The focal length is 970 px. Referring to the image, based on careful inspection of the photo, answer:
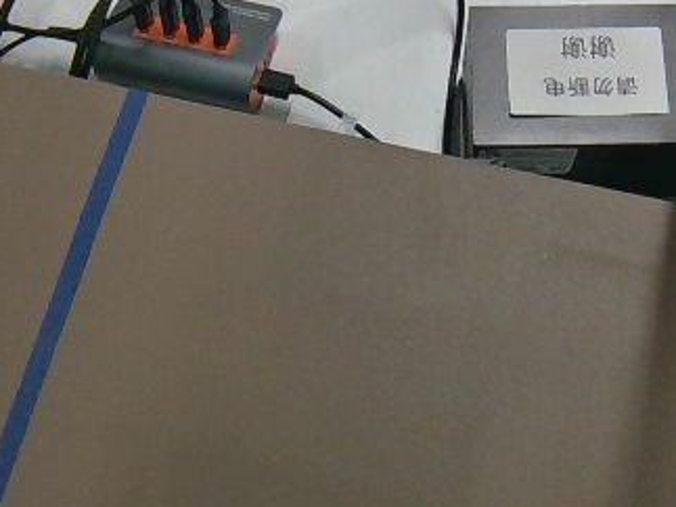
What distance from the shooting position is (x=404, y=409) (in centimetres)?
40.6

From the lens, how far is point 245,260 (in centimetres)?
43.4

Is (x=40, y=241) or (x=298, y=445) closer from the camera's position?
(x=298, y=445)

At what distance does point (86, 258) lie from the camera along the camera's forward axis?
439 millimetres

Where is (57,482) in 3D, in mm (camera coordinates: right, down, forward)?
(-117, 96, 405)

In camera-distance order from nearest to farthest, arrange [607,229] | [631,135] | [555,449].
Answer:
1. [555,449]
2. [607,229]
3. [631,135]

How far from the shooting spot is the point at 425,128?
56.3cm

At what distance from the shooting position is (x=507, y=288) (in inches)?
16.57

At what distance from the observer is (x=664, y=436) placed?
0.394m

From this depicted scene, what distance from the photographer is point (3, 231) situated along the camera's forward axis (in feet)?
1.466

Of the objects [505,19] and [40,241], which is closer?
[40,241]

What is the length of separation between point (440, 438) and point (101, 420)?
14.4 cm

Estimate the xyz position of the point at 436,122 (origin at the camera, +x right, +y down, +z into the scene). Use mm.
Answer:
(57, -75, 565)

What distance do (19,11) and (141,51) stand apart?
10.3cm

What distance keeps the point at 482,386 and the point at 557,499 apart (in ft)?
0.185

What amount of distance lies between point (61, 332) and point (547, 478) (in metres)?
0.218

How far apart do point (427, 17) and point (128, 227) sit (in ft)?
0.805

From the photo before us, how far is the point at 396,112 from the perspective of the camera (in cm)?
56.8

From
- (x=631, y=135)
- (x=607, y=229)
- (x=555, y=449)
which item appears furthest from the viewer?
(x=631, y=135)

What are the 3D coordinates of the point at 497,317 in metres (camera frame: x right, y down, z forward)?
(0.069, 0.028, 0.417)

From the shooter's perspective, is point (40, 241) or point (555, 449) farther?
point (40, 241)

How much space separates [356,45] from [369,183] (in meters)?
0.171

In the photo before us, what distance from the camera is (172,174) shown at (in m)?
0.450
